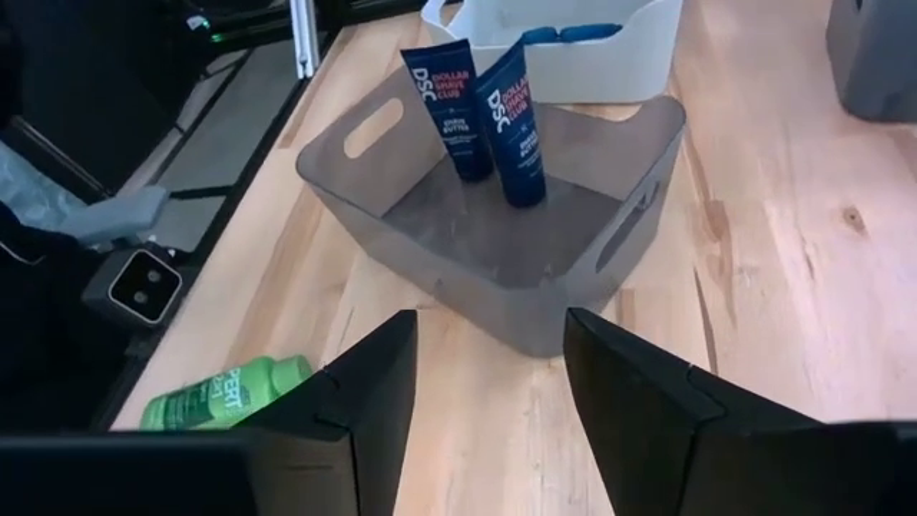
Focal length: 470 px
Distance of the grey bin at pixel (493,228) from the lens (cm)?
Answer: 31.8
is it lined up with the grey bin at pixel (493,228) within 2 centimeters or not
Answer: no
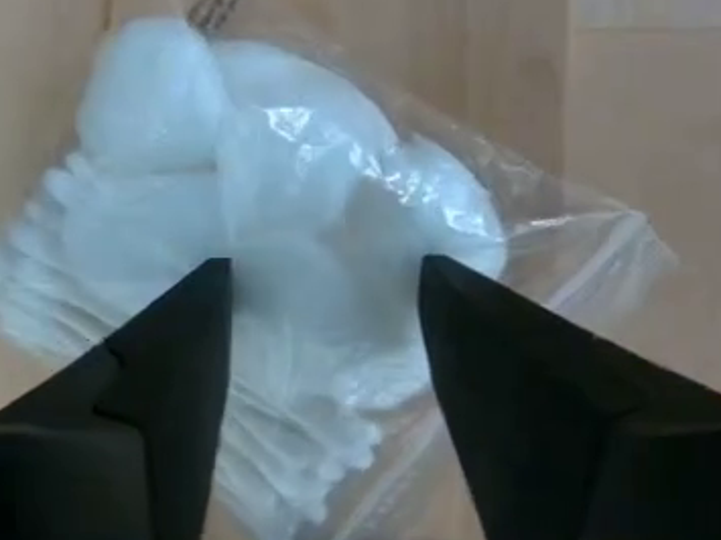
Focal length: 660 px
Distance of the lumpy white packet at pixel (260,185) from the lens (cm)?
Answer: 10.8
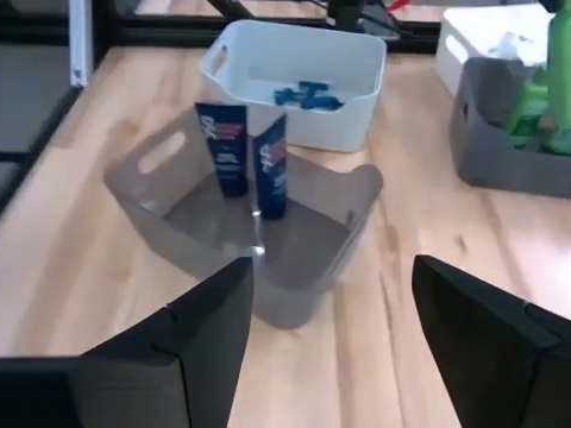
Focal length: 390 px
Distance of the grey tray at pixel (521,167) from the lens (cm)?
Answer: 38.6
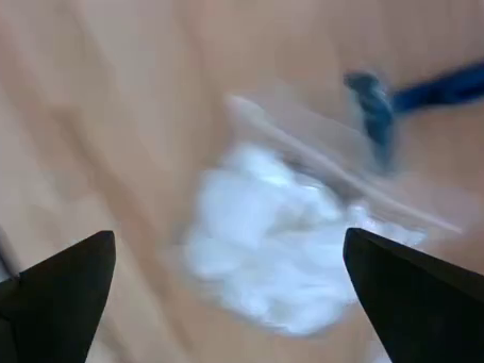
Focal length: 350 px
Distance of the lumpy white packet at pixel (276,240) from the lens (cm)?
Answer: 13.5
